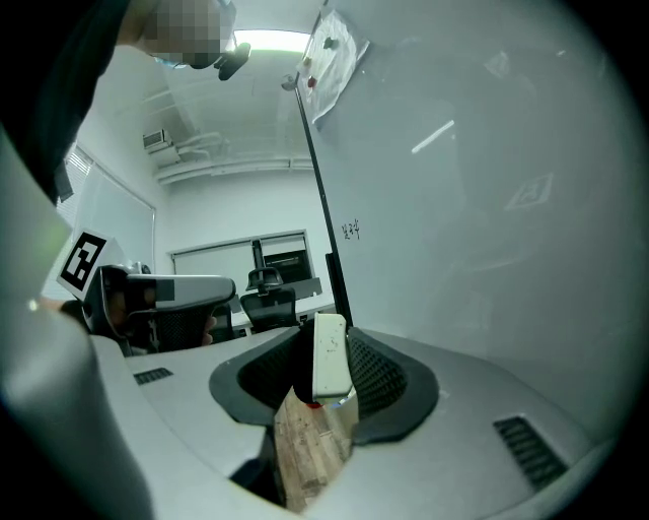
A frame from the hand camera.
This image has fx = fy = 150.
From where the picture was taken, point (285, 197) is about 2.34 m away.
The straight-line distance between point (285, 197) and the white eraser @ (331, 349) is 2.55 m.
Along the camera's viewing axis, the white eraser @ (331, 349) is 0.09 m out.
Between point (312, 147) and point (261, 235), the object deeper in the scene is point (261, 235).
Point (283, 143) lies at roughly 2.06 m from the camera.
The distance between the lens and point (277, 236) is 2.30 m.
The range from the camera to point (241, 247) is 2.16 m.
